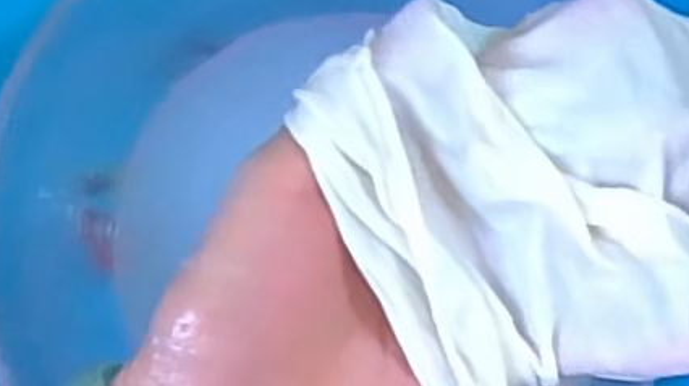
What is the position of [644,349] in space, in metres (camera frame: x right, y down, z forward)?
(0.076, 0.040, 0.251)

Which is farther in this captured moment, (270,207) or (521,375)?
(521,375)

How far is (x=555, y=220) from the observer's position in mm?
250

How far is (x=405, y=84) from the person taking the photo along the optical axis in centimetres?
24.5

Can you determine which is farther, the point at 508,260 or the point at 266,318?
the point at 508,260

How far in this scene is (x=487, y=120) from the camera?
25.2cm

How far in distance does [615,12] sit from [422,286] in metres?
0.088

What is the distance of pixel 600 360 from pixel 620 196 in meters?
0.044

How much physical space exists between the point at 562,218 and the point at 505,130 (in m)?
0.027

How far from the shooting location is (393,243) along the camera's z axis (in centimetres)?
24.8

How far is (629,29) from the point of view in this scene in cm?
25.4

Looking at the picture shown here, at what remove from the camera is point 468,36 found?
0.275 meters

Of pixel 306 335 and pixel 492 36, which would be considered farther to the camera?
pixel 492 36

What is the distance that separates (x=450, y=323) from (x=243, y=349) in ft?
0.176

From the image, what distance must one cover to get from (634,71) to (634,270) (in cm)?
5.1

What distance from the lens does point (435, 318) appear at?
0.255 meters

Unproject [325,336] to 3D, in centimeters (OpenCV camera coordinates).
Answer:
(-0.4, 3.5, 24.7)

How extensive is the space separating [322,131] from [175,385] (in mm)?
68

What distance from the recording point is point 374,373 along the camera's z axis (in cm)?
25.8

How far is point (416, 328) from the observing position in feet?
0.841

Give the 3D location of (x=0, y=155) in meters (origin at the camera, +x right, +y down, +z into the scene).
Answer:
(-0.140, -0.016, 0.428)
